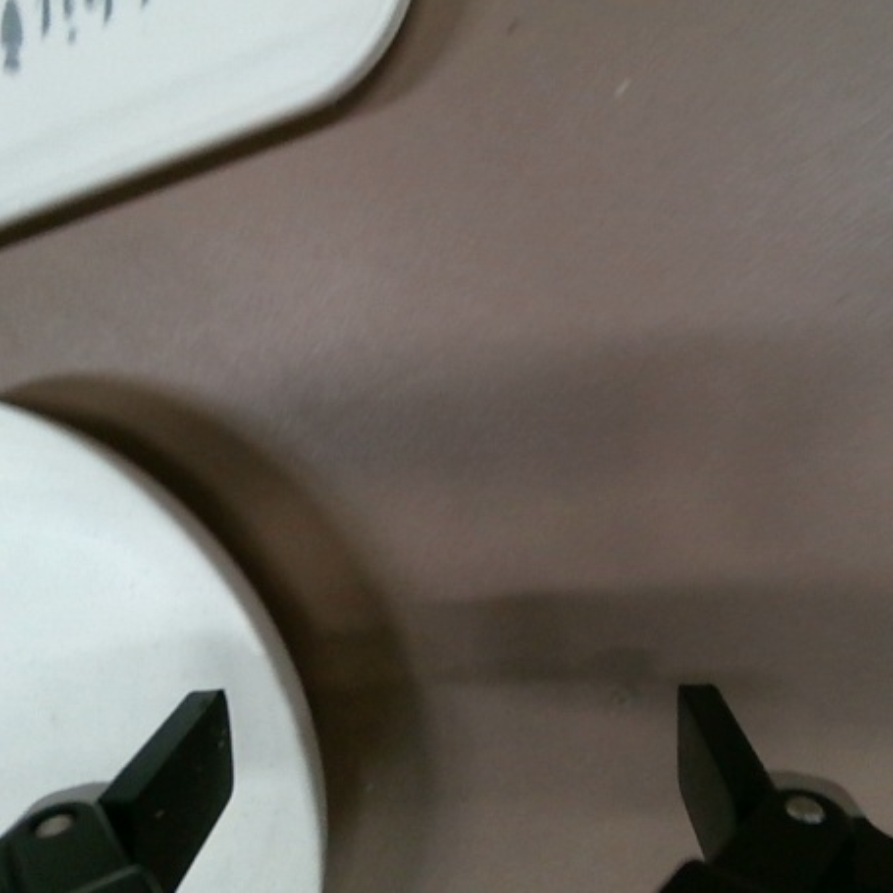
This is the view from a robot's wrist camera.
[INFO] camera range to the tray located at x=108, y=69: 17.5 centimeters
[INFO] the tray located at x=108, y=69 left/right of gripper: left
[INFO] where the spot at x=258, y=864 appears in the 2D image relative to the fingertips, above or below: below
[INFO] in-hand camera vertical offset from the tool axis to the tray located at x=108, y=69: 14.0 centimeters up
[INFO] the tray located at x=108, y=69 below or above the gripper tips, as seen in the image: above
